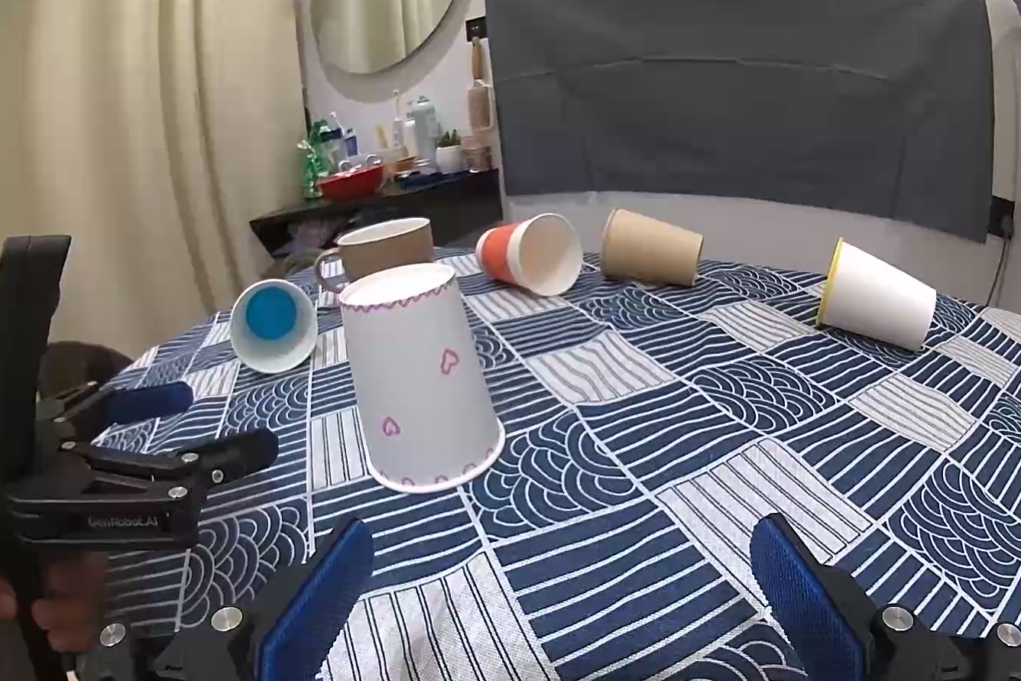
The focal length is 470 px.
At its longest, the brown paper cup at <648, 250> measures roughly 90 mm.
